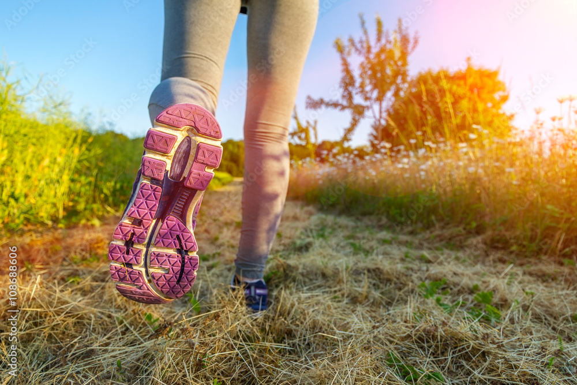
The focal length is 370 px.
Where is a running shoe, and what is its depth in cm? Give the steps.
Location: (165, 207)
Endpoints: (141, 301), (193, 105)
Apparent size = sqrt((193 - 141)^2 + (301 - 105)^2) = 203 px
Physical size: about 28.3 cm
Depth = focal length * physical size / apparent size = 370 * 28.3 / 203 = 51.6 cm
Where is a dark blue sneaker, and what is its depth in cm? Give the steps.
Location: (252, 293)
Endpoints: (232, 276), (266, 305)
Apparent size = sqrt((266 - 232)^2 + (305 - 276)^2) = 45 px
Physical size: about 9.0 cm
Depth = focal length * physical size / apparent size = 370 * 9.0 / 45 = 74.0 cm
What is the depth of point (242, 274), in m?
0.766
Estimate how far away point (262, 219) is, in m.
0.745
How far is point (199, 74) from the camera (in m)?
0.622
